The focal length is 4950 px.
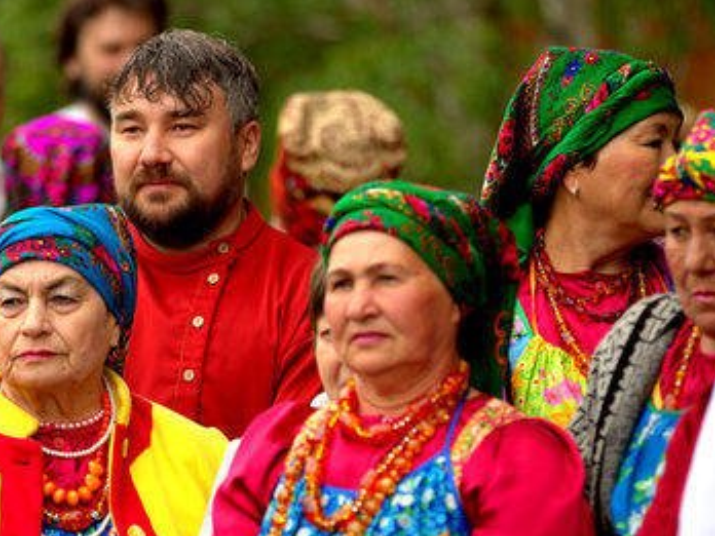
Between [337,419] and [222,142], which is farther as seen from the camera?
[222,142]

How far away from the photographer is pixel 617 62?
34.9 ft

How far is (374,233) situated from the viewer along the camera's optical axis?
30.5 feet

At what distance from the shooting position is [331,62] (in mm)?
24156

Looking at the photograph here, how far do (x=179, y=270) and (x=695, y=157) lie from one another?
8.50ft

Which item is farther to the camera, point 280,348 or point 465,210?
point 280,348

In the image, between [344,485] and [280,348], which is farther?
[280,348]

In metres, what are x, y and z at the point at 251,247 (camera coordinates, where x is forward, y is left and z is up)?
(11.64, 0.25, 0.05)

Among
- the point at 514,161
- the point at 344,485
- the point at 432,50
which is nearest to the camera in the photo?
the point at 344,485

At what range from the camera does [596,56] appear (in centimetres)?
1072

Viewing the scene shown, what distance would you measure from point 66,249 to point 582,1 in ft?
47.7

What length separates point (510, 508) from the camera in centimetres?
885

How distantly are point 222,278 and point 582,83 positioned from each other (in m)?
1.27

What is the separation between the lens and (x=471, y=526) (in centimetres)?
897

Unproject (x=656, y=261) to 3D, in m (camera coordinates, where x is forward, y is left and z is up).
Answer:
(10.73, -0.65, 0.01)

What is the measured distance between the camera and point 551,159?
1061cm

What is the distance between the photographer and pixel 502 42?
24776 mm

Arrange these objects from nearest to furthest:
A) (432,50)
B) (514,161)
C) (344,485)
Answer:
(344,485) < (514,161) < (432,50)

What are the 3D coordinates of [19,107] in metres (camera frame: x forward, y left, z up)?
(24.77, 1.69, 0.80)

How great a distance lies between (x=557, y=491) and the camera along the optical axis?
892 cm

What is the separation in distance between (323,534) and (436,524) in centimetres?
23

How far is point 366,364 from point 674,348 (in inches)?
25.1

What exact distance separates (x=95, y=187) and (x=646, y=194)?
11.6 ft
